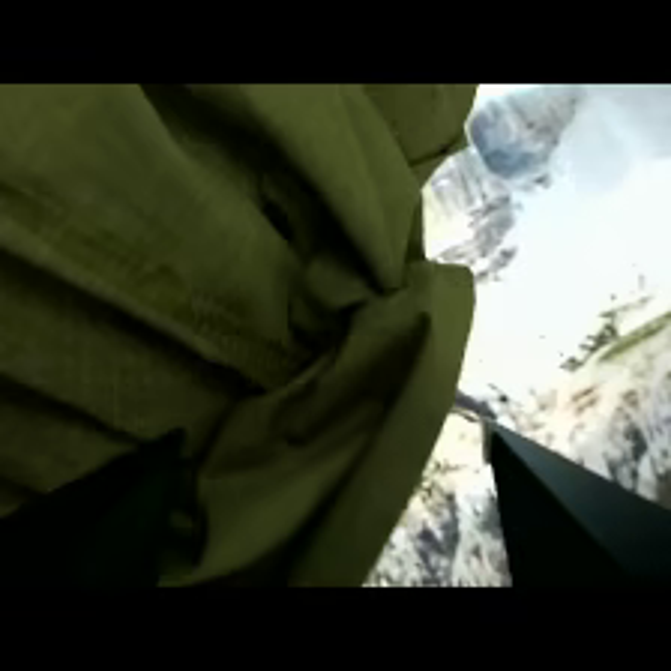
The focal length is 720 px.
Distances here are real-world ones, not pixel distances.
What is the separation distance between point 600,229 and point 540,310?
31mm

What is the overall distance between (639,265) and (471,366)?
0.199ft

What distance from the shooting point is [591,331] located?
0.226m

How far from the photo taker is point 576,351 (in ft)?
0.741

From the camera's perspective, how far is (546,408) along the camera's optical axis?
22.6 cm

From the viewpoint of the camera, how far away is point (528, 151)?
0.226m

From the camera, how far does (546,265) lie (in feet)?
0.743

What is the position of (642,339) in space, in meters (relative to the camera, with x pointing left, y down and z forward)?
(-0.102, -0.002, 0.224)

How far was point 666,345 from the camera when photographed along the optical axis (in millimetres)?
222

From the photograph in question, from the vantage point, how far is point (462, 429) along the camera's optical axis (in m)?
0.232

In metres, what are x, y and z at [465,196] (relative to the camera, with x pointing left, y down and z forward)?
(-0.048, -0.047, 0.228)

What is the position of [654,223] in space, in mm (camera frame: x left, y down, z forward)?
(-106, -38, 223)

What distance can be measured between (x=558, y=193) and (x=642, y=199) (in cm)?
2.6

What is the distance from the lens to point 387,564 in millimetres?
235

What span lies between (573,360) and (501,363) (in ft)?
0.073

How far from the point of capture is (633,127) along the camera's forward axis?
0.733 feet

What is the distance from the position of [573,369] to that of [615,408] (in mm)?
17
